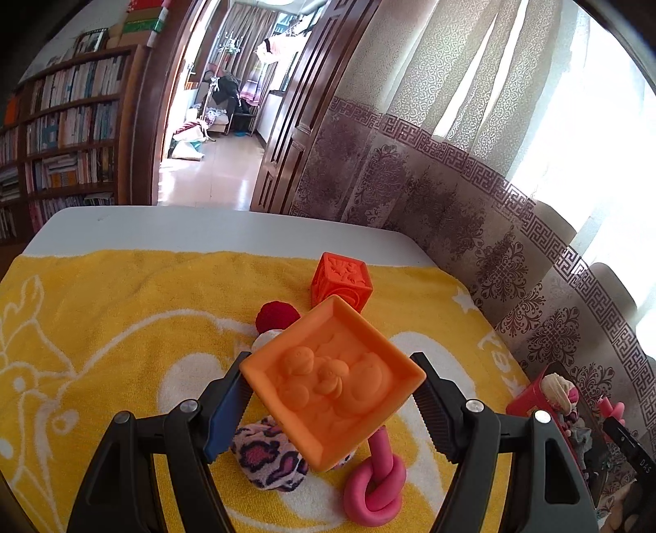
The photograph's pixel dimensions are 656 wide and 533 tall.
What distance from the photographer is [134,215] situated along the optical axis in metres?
0.299

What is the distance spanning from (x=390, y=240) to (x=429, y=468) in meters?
0.451

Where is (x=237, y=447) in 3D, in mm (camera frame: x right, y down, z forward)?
(-57, 96, 124)

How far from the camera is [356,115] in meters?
0.612

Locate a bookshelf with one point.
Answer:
(62,135)

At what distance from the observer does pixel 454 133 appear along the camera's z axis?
0.410 meters

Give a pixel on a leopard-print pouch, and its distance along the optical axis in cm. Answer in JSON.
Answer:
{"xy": [267, 455], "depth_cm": 12.0}

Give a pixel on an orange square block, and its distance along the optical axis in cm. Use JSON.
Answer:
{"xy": [332, 381], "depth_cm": 8.3}

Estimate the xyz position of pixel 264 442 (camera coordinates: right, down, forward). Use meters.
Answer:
(-0.040, 0.090, 0.125)

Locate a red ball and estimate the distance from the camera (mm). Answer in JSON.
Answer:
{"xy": [276, 315], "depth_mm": 216}

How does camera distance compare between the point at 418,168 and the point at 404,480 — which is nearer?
the point at 404,480

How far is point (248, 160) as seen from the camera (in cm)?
273.4

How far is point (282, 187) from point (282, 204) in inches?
3.80

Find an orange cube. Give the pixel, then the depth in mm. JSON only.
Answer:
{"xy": [342, 279], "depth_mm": 267}

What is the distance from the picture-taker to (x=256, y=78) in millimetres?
2743

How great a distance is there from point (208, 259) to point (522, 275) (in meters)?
0.559

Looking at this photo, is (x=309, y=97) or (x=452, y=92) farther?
(x=309, y=97)

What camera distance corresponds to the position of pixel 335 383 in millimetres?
83

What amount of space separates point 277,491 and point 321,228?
414 mm

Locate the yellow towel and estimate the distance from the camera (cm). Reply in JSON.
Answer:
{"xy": [123, 312], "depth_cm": 18.2}

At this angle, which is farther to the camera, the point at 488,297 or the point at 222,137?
the point at 222,137

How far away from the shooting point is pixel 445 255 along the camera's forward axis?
506mm

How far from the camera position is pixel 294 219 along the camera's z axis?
0.456 m
